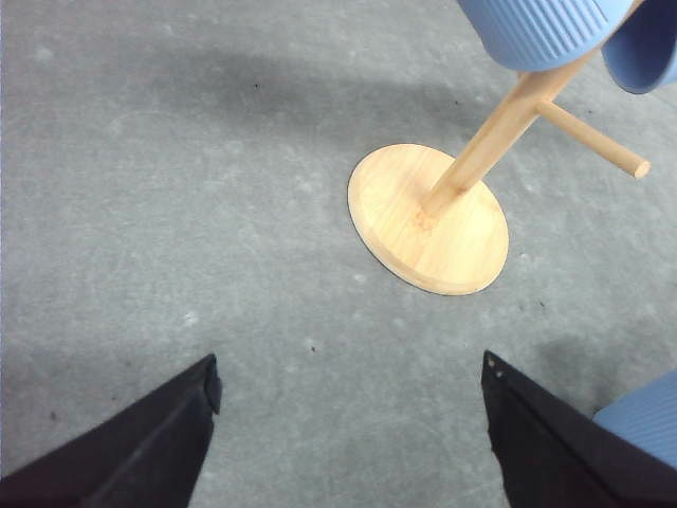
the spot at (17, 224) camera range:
291 millimeters.
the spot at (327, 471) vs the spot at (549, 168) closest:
The spot at (327, 471).
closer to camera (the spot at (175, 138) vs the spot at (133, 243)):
The spot at (133, 243).
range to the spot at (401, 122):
483 millimeters.
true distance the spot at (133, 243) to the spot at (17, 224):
65 millimeters.
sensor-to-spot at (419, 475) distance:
304 millimeters.
